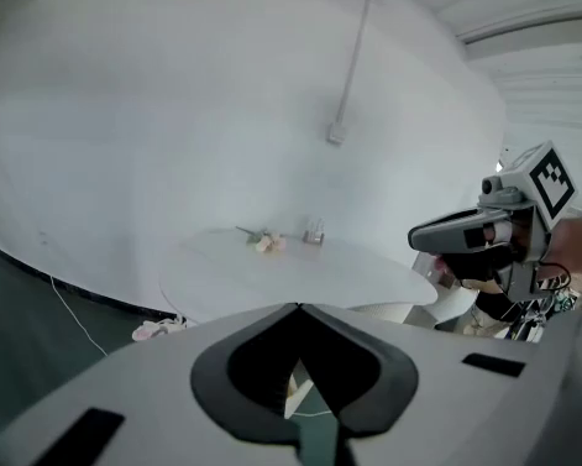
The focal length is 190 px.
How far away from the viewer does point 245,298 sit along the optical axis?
51.6 centimetres

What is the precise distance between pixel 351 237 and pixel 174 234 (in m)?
1.038

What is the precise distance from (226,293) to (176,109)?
84.4 centimetres

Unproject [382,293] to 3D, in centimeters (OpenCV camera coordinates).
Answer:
(35.6, 24.6, 67.8)

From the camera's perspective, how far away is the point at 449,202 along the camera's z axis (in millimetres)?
1280

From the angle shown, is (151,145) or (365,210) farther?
(365,210)

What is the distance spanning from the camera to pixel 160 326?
0.980 metres

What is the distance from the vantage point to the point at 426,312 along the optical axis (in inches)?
45.49

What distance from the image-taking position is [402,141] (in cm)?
98.2

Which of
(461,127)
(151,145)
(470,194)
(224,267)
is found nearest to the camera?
(224,267)

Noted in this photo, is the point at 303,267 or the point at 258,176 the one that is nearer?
the point at 303,267

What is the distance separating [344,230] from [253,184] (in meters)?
0.606

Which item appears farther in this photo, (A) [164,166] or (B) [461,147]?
(B) [461,147]

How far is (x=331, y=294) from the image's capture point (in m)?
0.617

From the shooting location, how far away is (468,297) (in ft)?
4.779

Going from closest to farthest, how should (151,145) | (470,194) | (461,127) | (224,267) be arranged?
(224,267) < (151,145) < (461,127) < (470,194)

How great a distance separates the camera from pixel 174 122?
0.718 m

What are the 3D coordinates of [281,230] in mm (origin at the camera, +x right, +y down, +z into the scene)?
(-55, -13, 1039)

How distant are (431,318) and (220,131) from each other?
180.0 cm

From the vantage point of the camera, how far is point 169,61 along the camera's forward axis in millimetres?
585

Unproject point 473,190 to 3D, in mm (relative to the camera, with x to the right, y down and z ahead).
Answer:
(1810, -373, 1334)

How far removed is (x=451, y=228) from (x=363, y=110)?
1023mm

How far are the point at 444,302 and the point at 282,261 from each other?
1538 millimetres
